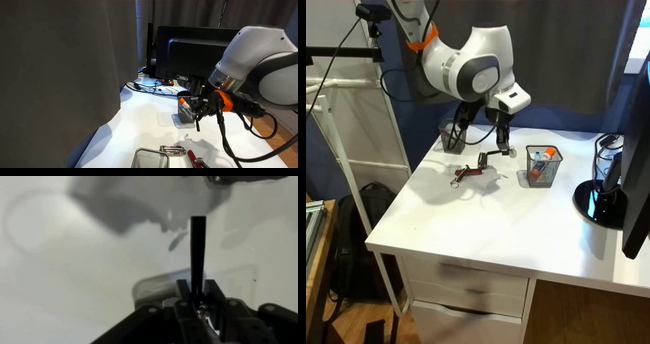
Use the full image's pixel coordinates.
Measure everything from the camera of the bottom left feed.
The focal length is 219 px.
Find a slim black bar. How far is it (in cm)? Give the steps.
Pixel: (197, 251)
Opposite edges: (197, 294), (198, 216)
Size in the image = √((198 - 197)² + (294 - 216)²) = 78 px
Actual size ≈ 5.6 cm
Distance = focal length · actual size / size in the image = 219 · 5.6 / 78 = 15.7 cm
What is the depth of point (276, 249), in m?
0.316
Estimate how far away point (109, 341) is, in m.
0.096
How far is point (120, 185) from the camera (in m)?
0.228
